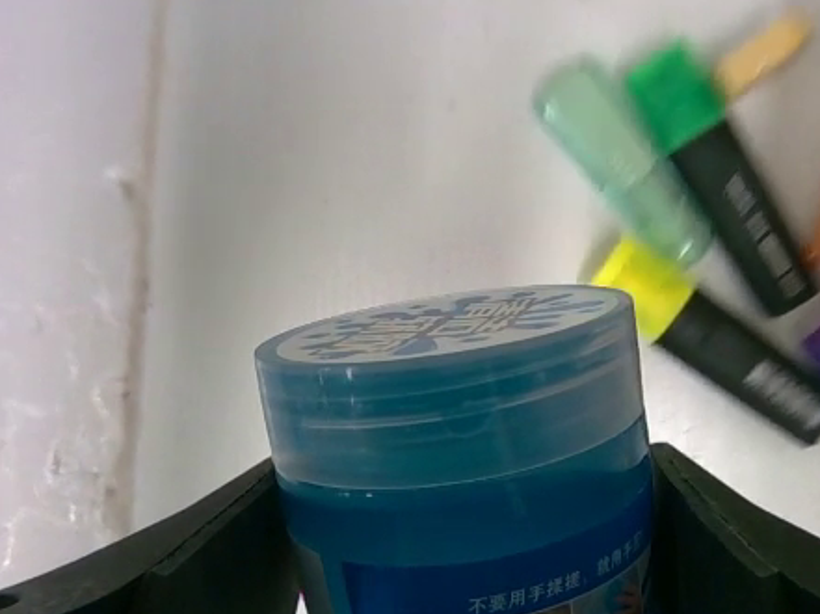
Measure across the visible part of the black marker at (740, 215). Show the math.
True size ≈ 10.4 cm
Endpoints: (653, 54), (791, 309)
Size in the image = sqrt((791 - 653)^2 + (309 - 54)^2) = 290 px
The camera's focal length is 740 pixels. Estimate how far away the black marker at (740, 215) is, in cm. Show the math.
Distance = focal length * true size / size in the image = 740 * 10.4 / 290 = 26.5 cm
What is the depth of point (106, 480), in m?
0.294
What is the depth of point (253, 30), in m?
0.274
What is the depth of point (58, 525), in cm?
29.6
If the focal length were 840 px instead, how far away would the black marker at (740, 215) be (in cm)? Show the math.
Distance = focal length * true size / size in the image = 840 * 10.4 / 290 = 30.1 cm
